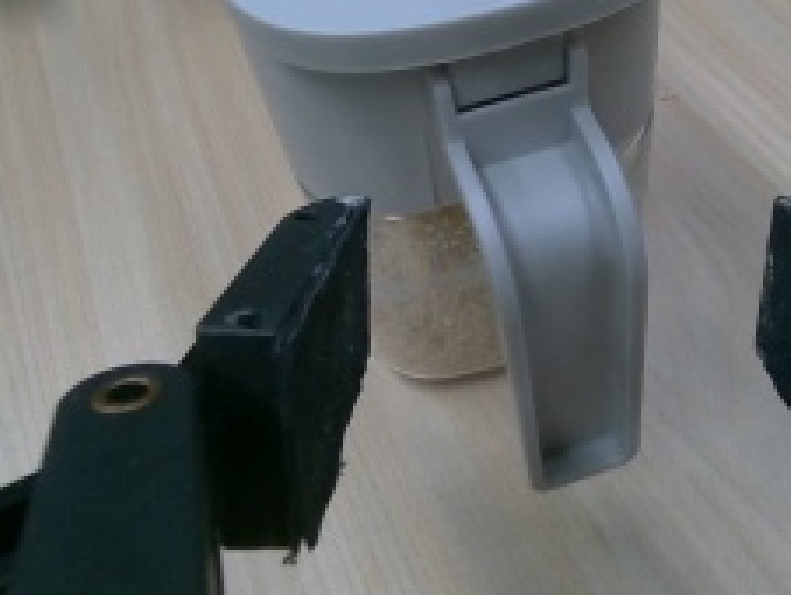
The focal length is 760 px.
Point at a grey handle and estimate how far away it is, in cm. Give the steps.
Location: (537, 169)
Endpoints: (494, 282), (643, 244)
Size in pixels = √((643 - 494)² + (282 - 244)²) = 154 px
True size ≈ 2.3 cm
Distance from the camera = focal length × true size / size in pixels = 760 × 2.3 / 154 = 11.4 cm
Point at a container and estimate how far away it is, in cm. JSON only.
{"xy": [495, 26], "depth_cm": 10.6}
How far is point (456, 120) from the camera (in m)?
0.12
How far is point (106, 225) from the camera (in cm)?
22.8
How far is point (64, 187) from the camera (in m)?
0.24
